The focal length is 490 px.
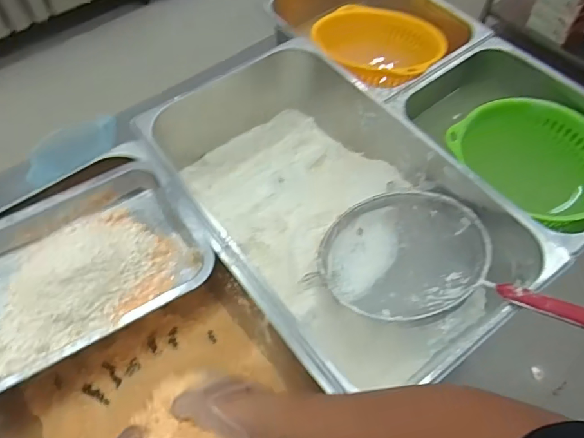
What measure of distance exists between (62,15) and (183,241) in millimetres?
2007

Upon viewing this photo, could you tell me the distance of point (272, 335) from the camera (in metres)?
0.56

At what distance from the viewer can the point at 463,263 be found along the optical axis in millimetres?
663

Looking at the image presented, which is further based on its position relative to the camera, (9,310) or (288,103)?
(288,103)

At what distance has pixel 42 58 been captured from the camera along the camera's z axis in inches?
87.01

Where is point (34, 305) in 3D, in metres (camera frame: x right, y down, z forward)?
(-0.305, 0.103, 0.560)

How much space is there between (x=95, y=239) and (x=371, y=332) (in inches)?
15.17

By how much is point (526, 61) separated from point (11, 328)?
2.775 ft

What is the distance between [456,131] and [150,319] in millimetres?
522

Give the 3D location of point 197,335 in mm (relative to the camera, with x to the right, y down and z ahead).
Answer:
(-134, 165, 684)

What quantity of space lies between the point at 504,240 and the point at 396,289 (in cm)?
15.2

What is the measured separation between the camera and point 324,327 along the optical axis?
0.65 meters

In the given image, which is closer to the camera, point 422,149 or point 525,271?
point 525,271

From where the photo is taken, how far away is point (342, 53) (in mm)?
903

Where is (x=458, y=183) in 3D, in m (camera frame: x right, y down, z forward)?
(0.224, -0.048, 0.667)

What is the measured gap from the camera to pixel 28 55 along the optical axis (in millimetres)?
2194

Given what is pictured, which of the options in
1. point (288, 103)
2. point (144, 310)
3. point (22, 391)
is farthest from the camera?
point (288, 103)

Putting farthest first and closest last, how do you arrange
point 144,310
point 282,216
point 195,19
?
point 195,19 → point 282,216 → point 144,310

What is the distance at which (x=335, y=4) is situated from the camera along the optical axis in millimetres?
904

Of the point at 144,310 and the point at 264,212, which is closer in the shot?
the point at 144,310

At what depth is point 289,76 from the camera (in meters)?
0.80

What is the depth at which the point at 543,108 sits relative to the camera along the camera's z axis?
2.551ft

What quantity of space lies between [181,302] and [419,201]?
0.38 metres
